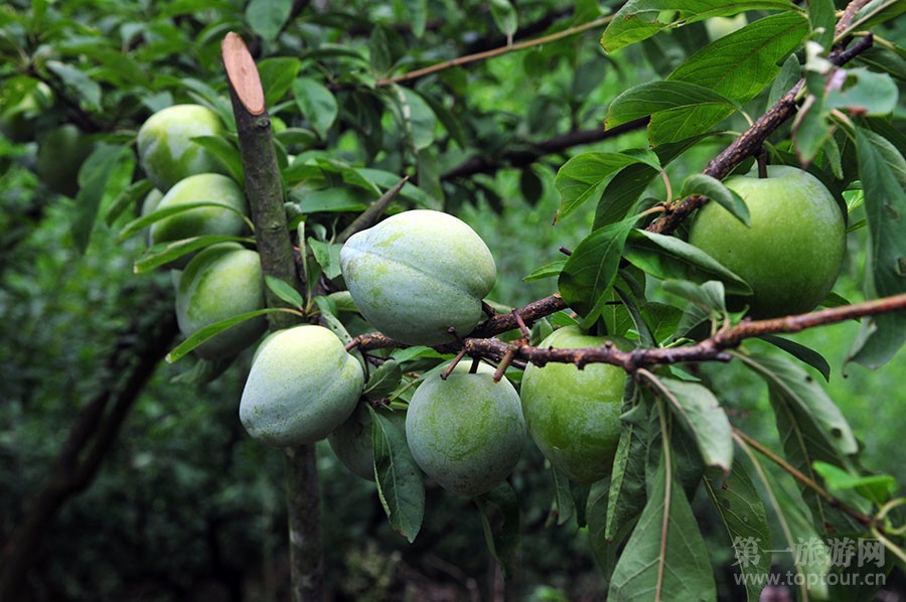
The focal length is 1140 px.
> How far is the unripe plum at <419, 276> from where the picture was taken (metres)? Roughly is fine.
0.39 metres
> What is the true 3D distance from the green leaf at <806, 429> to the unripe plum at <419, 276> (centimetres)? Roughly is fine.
14 centimetres
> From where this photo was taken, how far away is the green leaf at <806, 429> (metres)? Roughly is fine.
0.34 metres
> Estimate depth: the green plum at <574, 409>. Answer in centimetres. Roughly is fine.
37 centimetres
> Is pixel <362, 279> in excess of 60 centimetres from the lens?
no
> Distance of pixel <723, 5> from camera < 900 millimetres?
yes
